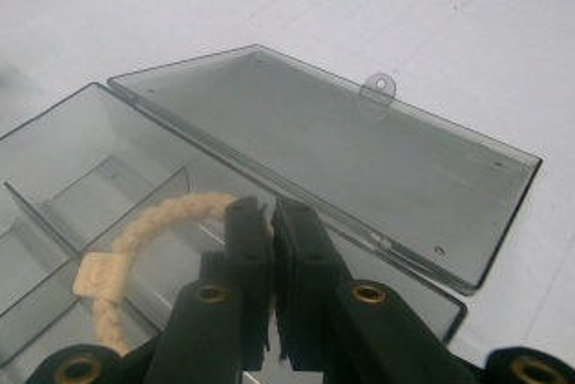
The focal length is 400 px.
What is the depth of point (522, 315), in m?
0.15
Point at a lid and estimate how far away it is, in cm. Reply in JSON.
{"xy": [413, 180], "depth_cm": 19.8}
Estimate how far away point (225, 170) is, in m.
0.21
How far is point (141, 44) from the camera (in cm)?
28.8
